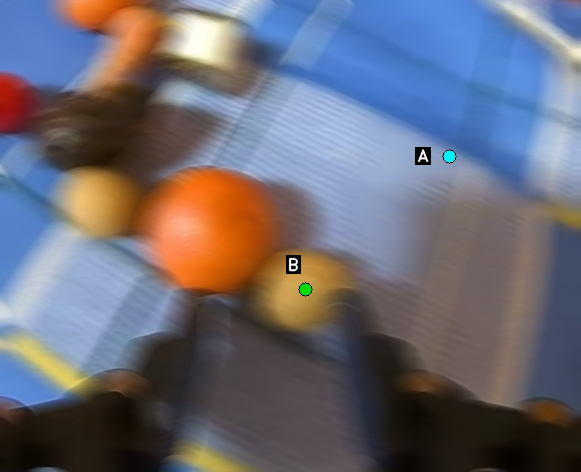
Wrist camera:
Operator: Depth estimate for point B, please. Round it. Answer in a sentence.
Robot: The picture puts point B at a depth of 5 in.
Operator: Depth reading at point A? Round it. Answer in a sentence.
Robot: Seen from the camera, point A lies at a depth of 7 in.
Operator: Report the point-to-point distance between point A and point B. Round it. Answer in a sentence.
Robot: A string stretched from point A to point B would measure 4 in.
